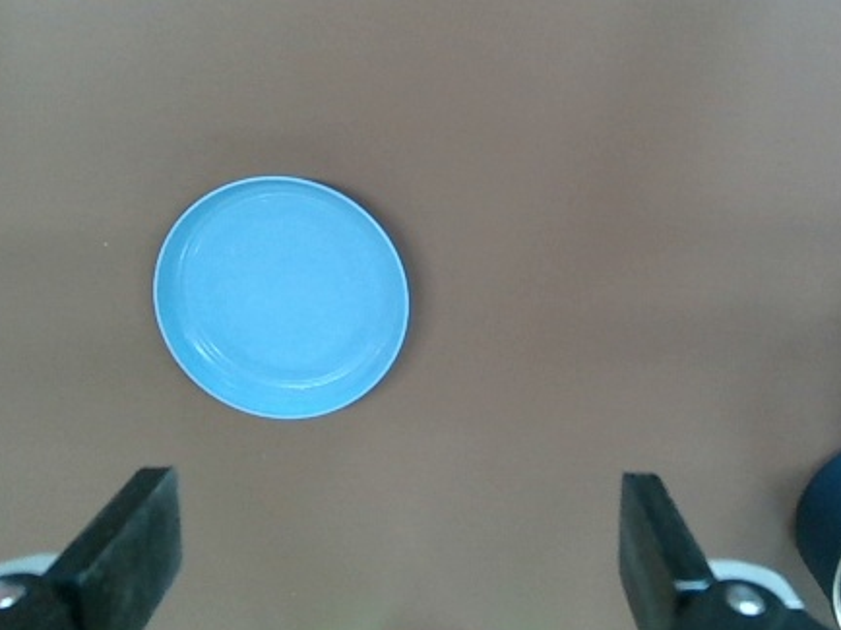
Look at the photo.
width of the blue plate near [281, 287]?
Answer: 7.8 inches.
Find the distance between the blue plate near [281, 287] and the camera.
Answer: 23.6 inches.
